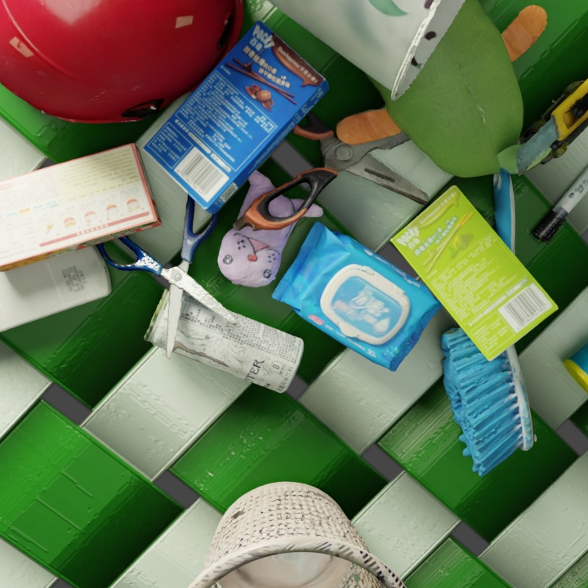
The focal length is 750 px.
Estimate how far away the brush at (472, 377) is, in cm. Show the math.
Edge pixels: (500, 170), (525, 451)
True size across the line of sight ~ 29.2 cm
Apparent size = sqrt((525 - 500)**2 + (451 - 170)**2) = 282 px
Depth = focal length * true size / apparent size = 750 * 29.2 / 282 = 77.7 cm
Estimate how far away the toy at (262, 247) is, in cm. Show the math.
Edge pixels: (286, 196), (235, 285)
True size across the line of sight ~ 9.8 cm
Apparent size = sqrt((286 - 235)**2 + (285 - 196)**2) = 103 px
Depth = focal length * true size / apparent size = 750 * 9.8 / 103 = 71.4 cm
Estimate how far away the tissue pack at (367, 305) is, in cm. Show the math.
Edge pixels: (294, 258), (419, 338)
True size across the line of sight ~ 14.8 cm
Apparent size = sqrt((419 - 294)**2 + (338 - 258)**2) = 148 px
Depth = focal length * true size / apparent size = 750 * 14.8 / 148 = 75.0 cm
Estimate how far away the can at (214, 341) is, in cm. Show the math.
Edge pixels: (154, 313), (297, 368)
True size across the line of sight ~ 15.0 cm
Apparent size = sqrt((297 - 154)**2 + (368 - 313)**2) = 153 px
Depth = focal length * true size / apparent size = 750 * 15.0 / 153 = 73.5 cm
